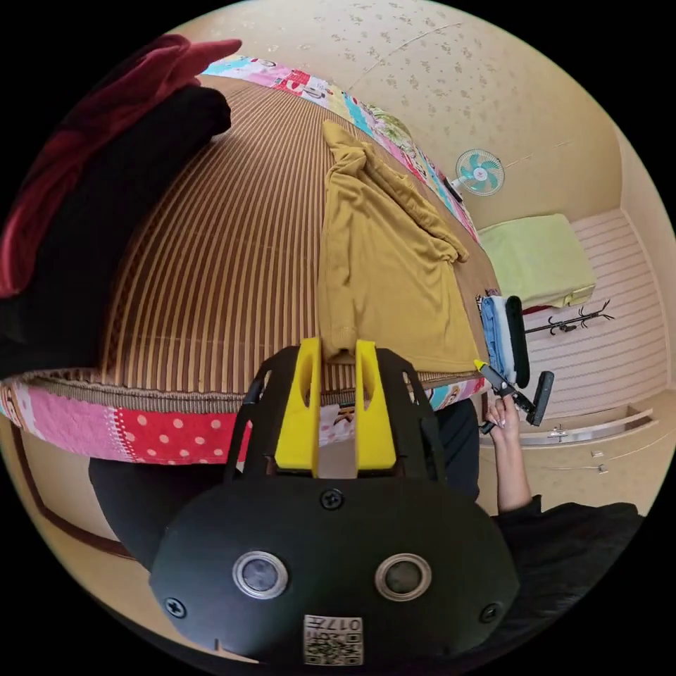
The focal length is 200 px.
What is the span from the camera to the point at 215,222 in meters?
0.163

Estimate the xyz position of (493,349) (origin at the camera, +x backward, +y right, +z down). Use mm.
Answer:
(-689, 640, 17)

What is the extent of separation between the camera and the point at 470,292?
67.7 centimetres

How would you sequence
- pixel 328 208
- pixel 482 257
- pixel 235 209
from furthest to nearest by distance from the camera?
pixel 482 257 → pixel 328 208 → pixel 235 209

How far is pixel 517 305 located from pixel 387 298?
73.3 centimetres

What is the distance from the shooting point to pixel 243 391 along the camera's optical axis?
0.153 metres

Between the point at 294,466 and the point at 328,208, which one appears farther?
the point at 328,208

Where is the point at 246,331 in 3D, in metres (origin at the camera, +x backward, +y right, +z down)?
(-0.165, -0.084, -0.013)

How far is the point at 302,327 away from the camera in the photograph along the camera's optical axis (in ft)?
0.651

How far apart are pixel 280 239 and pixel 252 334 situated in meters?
0.120

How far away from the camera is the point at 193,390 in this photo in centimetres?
12.8

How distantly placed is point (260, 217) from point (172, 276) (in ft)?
0.408

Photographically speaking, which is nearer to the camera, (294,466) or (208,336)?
(294,466)

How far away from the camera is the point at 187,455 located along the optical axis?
5.15 inches

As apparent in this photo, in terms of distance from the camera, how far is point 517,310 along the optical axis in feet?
2.021

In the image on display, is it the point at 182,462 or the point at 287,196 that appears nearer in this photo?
the point at 182,462

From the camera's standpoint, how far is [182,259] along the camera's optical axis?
0.139 m

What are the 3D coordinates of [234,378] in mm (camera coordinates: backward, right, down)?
(-151, -88, 27)

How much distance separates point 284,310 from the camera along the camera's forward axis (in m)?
0.192

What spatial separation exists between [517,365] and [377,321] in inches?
30.40

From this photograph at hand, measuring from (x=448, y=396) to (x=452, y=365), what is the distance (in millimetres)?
77

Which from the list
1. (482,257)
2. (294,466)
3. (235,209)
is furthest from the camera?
(482,257)

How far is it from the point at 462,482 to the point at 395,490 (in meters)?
0.567
